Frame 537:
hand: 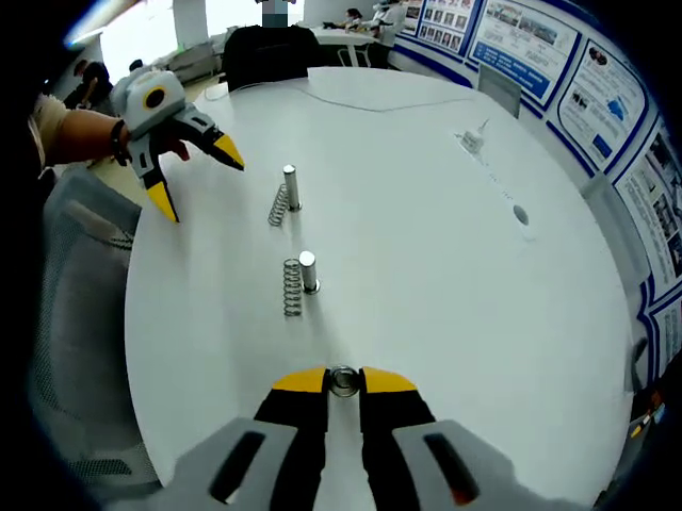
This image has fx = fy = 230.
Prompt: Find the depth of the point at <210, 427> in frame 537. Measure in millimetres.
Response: 135

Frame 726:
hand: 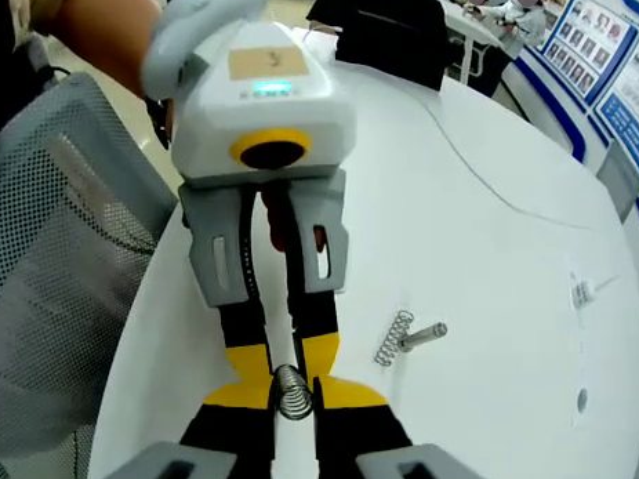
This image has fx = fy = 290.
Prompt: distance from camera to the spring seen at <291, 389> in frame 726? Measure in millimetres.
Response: 113

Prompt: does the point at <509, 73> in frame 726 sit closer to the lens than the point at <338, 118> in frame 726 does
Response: No

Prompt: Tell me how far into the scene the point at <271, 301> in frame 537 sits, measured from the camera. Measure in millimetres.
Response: 196

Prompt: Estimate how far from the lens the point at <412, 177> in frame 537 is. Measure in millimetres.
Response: 288

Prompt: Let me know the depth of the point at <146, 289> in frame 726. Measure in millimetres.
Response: 215

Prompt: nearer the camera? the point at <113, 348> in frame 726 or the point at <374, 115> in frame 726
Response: point at <113, 348> in frame 726

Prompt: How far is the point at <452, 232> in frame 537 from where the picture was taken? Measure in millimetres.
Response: 252

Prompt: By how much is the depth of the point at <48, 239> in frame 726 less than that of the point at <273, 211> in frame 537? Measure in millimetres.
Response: 87

